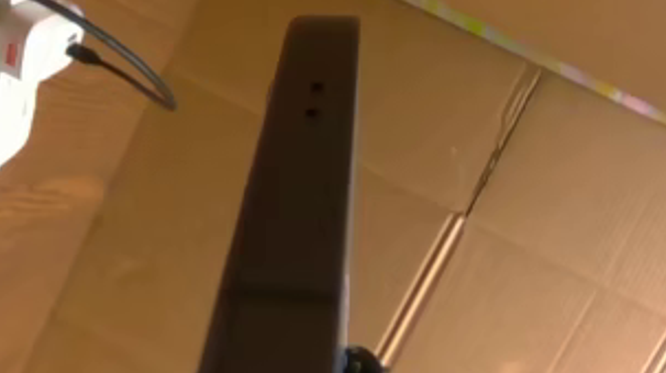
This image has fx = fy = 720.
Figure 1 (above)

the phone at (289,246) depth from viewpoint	8.6 cm
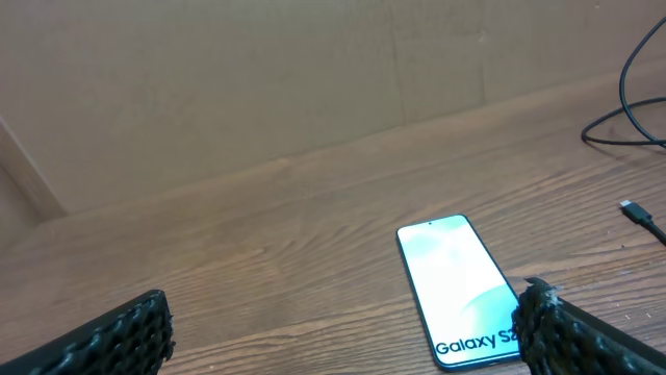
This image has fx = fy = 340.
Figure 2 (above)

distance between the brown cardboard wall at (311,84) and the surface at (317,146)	11.1 cm
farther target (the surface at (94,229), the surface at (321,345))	the surface at (94,229)
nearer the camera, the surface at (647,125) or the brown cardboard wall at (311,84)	the surface at (647,125)
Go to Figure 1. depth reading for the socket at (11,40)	45.0 cm
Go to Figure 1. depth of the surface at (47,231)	80.1 cm
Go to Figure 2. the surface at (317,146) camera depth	62.7 cm
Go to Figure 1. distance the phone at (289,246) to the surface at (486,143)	87.0 cm
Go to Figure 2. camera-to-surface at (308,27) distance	53.5 cm
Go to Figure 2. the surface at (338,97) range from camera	58.9 cm
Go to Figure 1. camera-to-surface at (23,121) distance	55.0 cm
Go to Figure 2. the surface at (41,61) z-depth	52.4 cm
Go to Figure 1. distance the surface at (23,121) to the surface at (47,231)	28.5 cm
